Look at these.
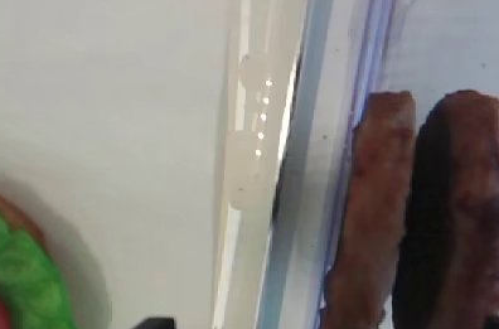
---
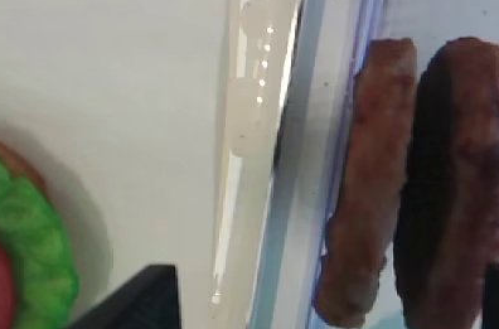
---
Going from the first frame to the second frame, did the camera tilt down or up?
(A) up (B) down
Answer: B
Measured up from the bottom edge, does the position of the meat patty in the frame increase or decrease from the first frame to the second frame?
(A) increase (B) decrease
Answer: A
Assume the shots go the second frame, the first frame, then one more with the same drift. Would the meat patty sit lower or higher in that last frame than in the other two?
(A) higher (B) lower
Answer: B
